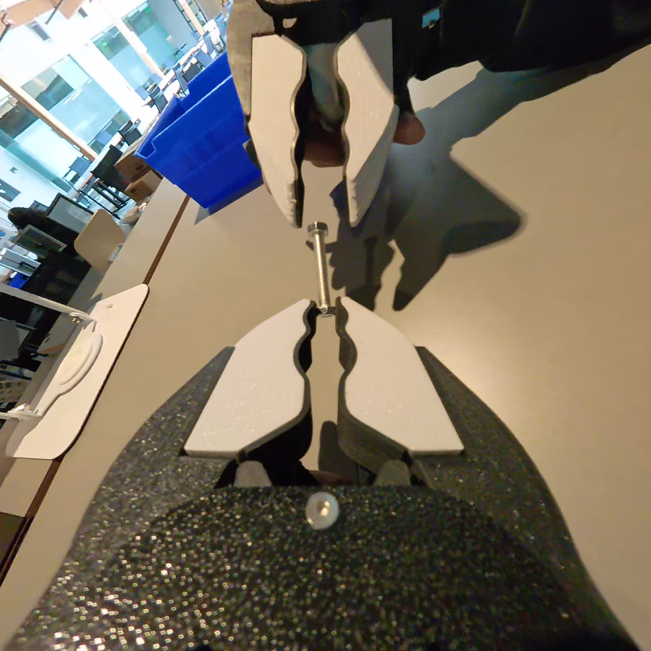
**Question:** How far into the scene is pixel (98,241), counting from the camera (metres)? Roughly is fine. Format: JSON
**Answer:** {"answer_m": 1.63}

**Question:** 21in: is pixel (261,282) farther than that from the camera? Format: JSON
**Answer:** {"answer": false}

